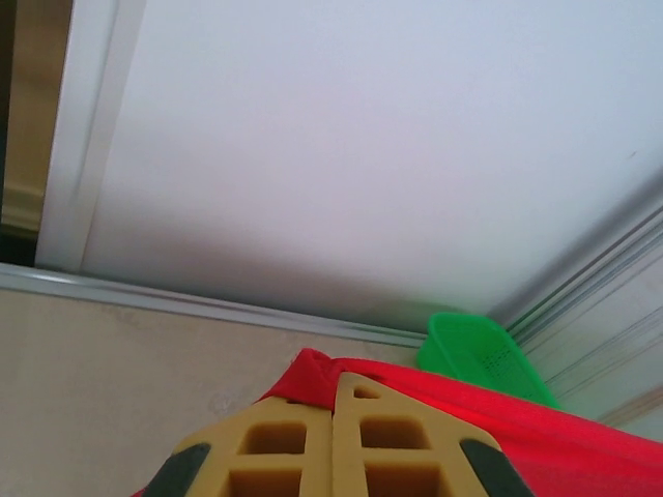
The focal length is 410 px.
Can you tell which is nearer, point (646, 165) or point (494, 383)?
point (646, 165)

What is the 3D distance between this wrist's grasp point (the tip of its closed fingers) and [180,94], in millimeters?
507

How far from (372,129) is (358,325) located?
42.0 cm

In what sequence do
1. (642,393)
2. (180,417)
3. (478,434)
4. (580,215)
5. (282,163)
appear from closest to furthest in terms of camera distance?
1. (478,434)
2. (180,417)
3. (282,163)
4. (642,393)
5. (580,215)

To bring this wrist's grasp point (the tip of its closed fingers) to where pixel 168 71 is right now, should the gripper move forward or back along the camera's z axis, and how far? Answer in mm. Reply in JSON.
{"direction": "forward", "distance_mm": 393}

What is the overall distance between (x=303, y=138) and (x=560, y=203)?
549 millimetres

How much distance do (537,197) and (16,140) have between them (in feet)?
2.74

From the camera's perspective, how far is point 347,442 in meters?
0.06

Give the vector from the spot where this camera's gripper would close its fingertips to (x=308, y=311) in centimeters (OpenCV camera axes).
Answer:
(-4.1, 10.4, 76.6)

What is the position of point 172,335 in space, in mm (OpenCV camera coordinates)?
(-232, 135, 603)

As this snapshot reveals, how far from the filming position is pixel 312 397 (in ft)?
0.26

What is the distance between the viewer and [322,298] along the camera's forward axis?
842 millimetres

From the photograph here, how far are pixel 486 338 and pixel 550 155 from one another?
17.02 inches

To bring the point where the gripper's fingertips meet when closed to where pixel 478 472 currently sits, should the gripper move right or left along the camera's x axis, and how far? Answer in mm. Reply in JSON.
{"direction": "right", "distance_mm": 20}

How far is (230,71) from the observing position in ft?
1.64

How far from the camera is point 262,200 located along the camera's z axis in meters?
0.64

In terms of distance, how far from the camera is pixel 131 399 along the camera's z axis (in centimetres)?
50.9

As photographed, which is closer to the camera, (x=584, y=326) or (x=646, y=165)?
(x=646, y=165)

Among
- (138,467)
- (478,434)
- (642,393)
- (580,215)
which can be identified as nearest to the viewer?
(478,434)

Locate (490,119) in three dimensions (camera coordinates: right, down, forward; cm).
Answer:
(25.4, -19.7, 62.6)

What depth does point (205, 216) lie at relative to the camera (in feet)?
2.11

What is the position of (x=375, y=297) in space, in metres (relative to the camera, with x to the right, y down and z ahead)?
(0.104, 0.112, 0.877)

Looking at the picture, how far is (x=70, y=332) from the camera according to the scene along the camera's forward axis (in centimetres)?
52.9

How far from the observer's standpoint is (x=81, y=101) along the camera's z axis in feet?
1.59

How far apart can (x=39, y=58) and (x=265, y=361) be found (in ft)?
1.64

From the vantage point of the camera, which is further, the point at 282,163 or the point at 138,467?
the point at 282,163

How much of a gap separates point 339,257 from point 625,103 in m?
0.55
